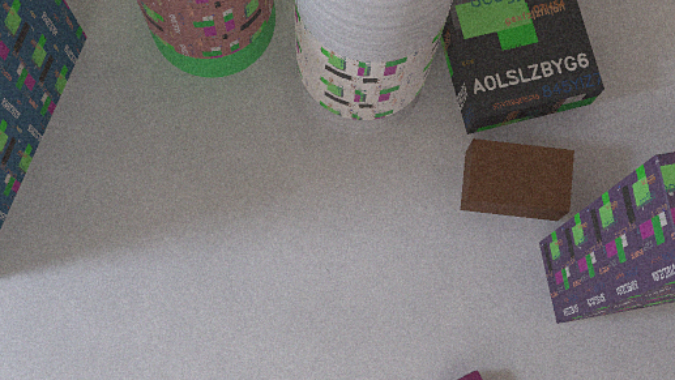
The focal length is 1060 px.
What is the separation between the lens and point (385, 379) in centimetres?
69.3

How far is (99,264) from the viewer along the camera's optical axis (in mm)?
704

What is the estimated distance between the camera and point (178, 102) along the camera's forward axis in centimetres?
72.9

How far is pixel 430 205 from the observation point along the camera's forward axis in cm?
71.8

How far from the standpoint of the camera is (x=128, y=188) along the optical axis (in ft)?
2.346

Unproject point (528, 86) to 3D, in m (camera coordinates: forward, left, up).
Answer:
(0.698, -0.126, 0.068)

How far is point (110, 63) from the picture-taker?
0.733 metres

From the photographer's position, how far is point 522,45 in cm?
70.4

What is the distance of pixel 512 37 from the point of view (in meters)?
0.705

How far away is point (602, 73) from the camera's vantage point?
2.428ft
